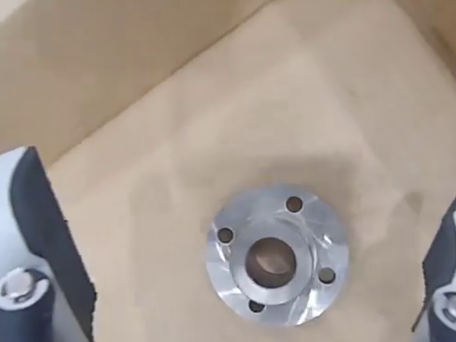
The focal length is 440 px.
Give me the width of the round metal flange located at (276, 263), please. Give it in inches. Looks like 2 in.
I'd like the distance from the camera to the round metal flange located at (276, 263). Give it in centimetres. The camera is 16 cm from the round metal flange located at (276, 263).
